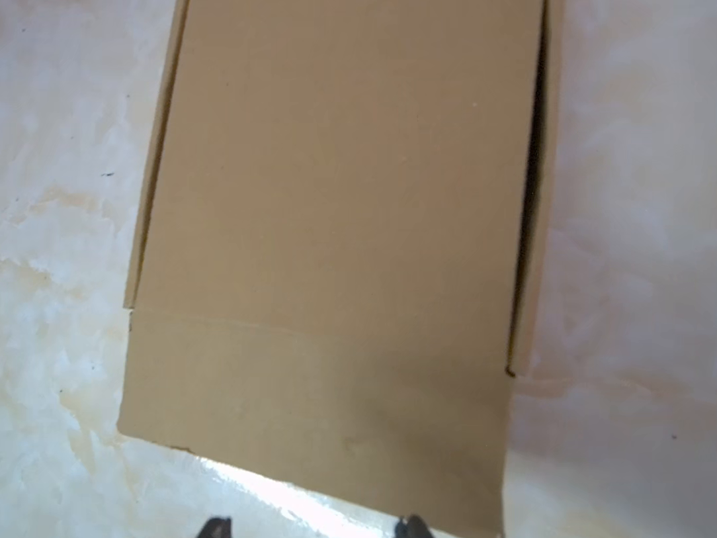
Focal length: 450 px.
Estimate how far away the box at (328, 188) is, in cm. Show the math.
Actual size ≈ 15.5 cm
Endpoints: (148, 162), (548, 220)
Apparent size = √((548 - 148)² + (220 - 162)²) = 404 px
Distance = focal length · actual size / apparent size = 450 · 15.5 / 404 = 17.3 cm
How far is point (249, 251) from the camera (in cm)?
16.8
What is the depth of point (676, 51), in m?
0.170
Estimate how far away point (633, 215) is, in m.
0.168
